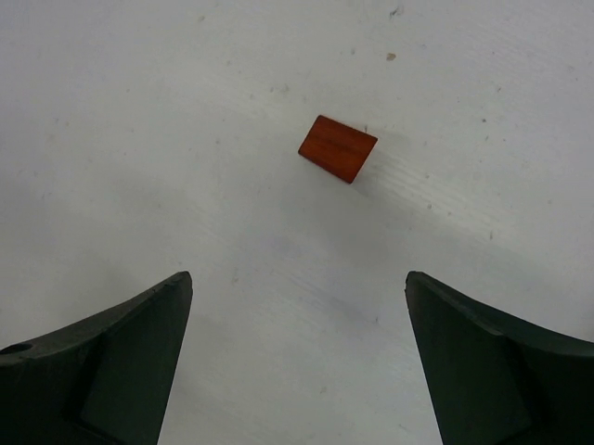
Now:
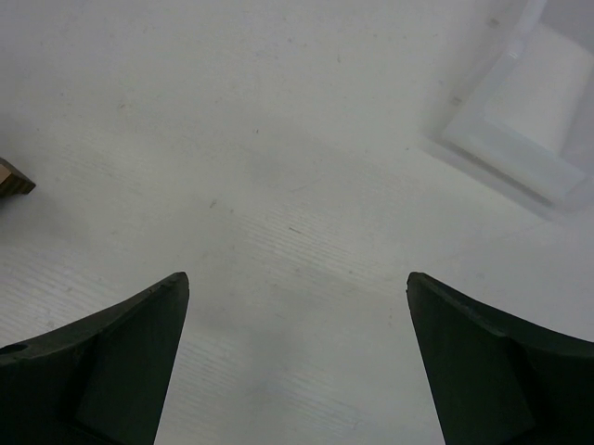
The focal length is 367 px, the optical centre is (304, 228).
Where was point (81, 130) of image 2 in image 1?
[196, 312]
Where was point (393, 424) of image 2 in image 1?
out of view
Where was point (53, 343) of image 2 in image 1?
on the gripper
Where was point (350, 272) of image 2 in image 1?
out of view
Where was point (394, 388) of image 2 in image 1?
out of view
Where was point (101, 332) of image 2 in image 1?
on the gripper
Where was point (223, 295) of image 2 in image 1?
out of view
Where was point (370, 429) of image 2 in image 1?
out of view
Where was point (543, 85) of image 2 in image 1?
out of view
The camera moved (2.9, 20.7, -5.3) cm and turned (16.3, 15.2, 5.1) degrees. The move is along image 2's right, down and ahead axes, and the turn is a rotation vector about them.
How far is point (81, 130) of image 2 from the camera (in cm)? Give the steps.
In image 1: (196, 312)
Lens distortion: small
Corrected for the turn = (196, 312) rotated by (-16.3, -15.2, -5.1) degrees = (70, 472)
Disparity in y = 472 - 130 = 342 px
Pixels from centre = 472 - 228 = 244 px
Depth = (focal length * move down - pixels from centre * move ahead) / disparity = (367 * 20.7 - 244 * (-5.3)) / 342 = (7596.9 - (-1293.2)) / 342 = 8890.1 / 342 = 26.0 cm
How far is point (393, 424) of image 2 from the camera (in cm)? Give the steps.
In image 1: out of view, so can't triangulate
Estimated depth: about 25.5 cm
